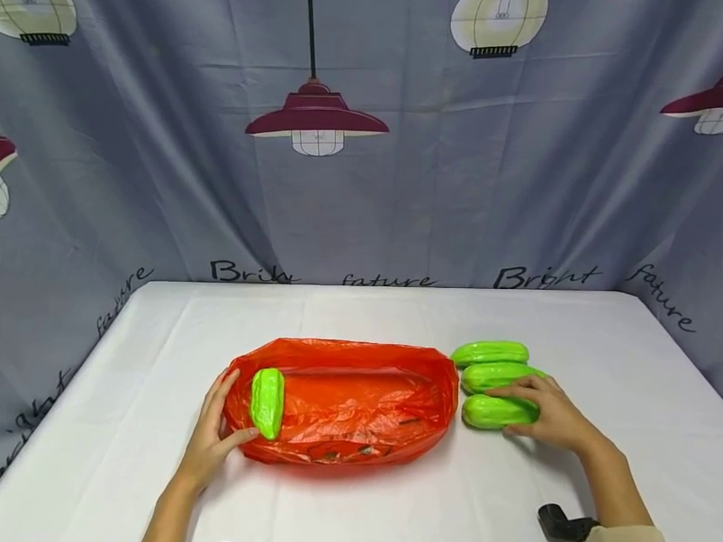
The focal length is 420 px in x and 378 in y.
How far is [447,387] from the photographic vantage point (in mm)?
561

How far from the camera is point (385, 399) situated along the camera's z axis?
632 millimetres

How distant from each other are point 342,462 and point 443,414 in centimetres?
14.1

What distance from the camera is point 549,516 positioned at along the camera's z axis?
1.580 feet

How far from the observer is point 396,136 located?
625 mm

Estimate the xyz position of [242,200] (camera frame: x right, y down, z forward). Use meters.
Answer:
(-0.199, -0.131, 0.704)

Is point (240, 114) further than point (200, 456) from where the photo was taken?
Yes

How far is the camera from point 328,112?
0.590 m

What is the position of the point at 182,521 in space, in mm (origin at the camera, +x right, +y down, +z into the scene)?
(-193, 300, 457)

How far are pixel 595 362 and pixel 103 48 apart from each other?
0.880m

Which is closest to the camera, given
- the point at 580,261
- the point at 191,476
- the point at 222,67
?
the point at 191,476

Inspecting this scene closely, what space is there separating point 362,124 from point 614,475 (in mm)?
564

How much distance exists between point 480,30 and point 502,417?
1.845 feet

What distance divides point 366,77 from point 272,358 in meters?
0.456

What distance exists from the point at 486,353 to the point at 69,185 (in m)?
0.697

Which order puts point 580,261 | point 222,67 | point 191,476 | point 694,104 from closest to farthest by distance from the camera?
1. point 191,476
2. point 222,67
3. point 694,104
4. point 580,261

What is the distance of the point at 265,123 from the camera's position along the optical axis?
59.4 centimetres

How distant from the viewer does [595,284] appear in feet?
2.828

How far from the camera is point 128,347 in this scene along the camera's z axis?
2.309 feet

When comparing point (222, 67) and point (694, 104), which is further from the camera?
point (694, 104)

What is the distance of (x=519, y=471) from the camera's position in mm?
556

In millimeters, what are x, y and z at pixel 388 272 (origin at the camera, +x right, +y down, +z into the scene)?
(52, 3, 838)
